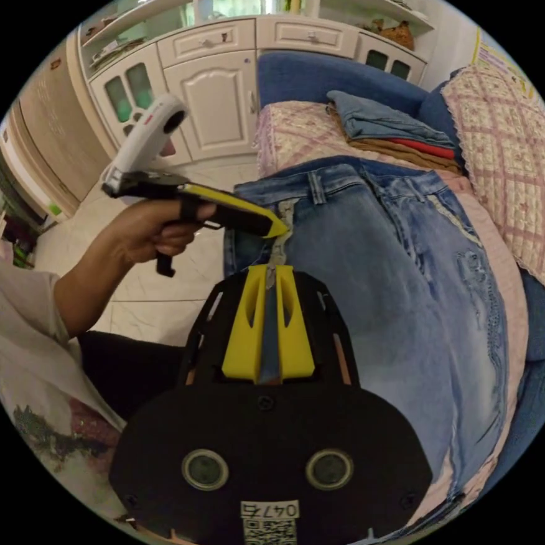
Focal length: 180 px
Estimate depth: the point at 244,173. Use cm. 127.5 cm.
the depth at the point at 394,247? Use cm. 22.3 cm.
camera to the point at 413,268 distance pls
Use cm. 20.8 cm.
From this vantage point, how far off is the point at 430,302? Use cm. 18.8 cm.
